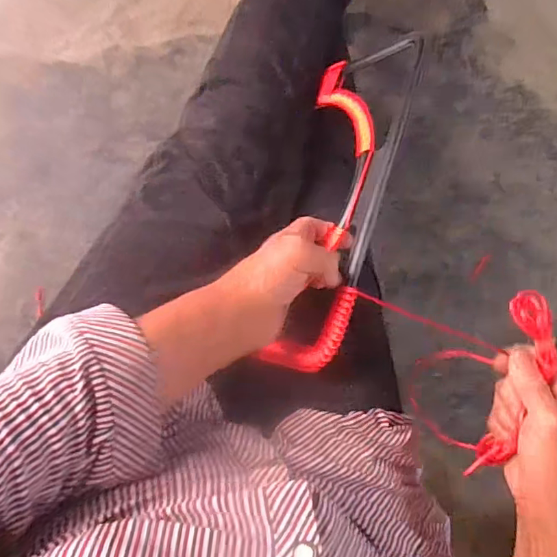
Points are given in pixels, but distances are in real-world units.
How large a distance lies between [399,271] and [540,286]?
0.257 m

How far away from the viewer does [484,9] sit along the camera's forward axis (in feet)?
2.491

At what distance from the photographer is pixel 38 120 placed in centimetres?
76.7

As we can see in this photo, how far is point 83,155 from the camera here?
2.517 ft

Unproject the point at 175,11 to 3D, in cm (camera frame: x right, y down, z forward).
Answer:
(-15.3, -40.8, 76.2)

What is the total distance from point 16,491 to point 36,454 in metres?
0.020

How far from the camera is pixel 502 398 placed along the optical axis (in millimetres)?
386

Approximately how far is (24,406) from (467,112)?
778 mm

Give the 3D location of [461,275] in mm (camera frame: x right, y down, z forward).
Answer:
(302, -6, 772)

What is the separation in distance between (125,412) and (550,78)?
89.3 cm

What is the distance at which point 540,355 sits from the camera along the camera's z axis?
0.364 metres

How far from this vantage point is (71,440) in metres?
0.290

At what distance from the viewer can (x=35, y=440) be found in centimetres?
28.0

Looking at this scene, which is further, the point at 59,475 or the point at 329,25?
the point at 329,25

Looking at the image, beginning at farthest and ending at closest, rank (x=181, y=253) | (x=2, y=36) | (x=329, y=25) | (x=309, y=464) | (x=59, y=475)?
(x=2, y=36)
(x=329, y=25)
(x=181, y=253)
(x=309, y=464)
(x=59, y=475)

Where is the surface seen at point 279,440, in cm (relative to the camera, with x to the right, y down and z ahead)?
(0.2, 12.3, 37.3)

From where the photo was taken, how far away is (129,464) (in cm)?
31.0

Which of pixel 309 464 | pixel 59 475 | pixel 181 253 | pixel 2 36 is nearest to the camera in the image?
pixel 59 475

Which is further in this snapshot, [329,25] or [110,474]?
[329,25]

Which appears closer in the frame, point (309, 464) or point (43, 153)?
point (309, 464)

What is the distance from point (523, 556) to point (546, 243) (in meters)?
0.576

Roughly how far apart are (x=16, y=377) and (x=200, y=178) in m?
0.215

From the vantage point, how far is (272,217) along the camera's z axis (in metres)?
0.464
